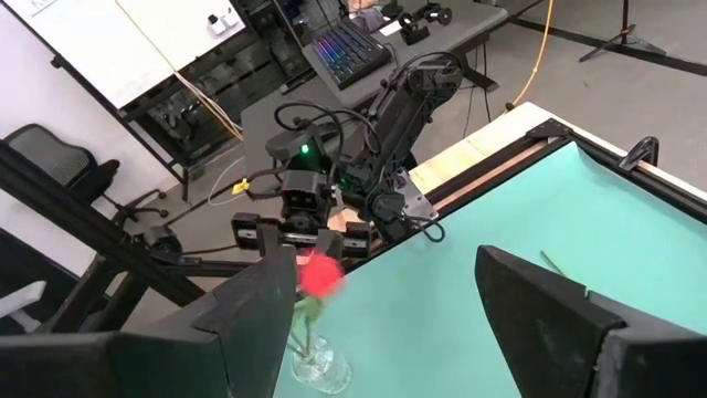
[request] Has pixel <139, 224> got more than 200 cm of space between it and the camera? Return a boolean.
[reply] True
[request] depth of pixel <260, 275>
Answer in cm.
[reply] 8.2 cm.
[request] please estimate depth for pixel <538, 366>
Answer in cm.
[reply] 7.6 cm.
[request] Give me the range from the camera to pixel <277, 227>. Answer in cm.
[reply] 45.3 cm.
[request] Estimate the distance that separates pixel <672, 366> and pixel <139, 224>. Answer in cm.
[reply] 387.8 cm.
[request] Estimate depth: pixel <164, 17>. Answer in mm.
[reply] 2582 mm.
